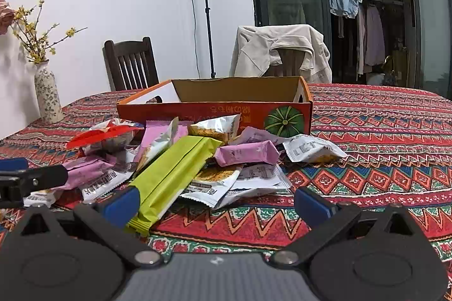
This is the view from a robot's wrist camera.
Question: If the photo is rotated 180 degrees, on which side of the beige jacket seen at [255, 52] does the green packet seen at [165, 178] appear, left or right?
Answer: Right

Question: Drawing a vertical divider line midway between the green packet seen at [165, 178] and the pink snack packet seen at [264, 151], which side of it is the green packet seen at [165, 178] on, left or right?
Answer: Left

